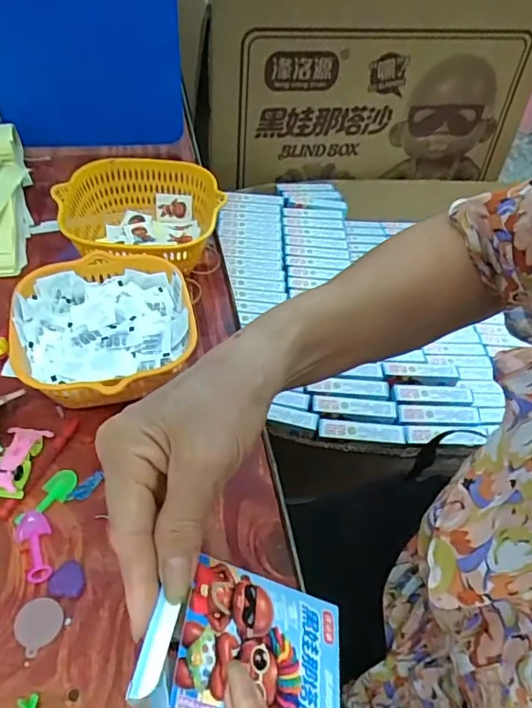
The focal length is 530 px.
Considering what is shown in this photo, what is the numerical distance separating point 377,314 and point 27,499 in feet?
0.91

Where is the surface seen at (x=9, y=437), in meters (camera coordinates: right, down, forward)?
(-0.199, 0.065, 0.414)

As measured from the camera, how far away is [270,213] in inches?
31.31

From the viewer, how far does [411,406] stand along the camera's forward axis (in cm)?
58.8

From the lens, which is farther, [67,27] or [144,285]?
[67,27]

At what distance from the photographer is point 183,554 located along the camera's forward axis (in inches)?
9.22

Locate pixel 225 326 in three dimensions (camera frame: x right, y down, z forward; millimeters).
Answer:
(-39, -26, 511)

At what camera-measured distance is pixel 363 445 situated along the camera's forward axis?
0.56m

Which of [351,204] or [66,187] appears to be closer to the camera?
[66,187]

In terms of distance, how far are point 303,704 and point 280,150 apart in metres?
0.76

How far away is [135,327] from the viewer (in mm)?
441

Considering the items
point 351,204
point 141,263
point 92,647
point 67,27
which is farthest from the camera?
point 351,204

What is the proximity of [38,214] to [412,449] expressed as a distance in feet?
1.62

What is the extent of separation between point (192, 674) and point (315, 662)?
6.8cm

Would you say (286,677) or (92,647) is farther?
(92,647)

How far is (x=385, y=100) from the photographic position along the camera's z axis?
0.82 metres

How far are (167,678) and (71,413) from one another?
0.846 ft

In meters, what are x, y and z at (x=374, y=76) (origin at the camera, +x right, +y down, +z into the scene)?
(0.160, -0.408, 0.783)

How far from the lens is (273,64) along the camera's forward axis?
0.74 m

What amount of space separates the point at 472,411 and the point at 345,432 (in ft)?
0.49

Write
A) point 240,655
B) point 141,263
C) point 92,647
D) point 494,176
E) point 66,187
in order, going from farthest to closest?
point 494,176
point 66,187
point 141,263
point 92,647
point 240,655

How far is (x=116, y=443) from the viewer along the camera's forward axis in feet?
0.75

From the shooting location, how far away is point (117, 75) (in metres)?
0.74
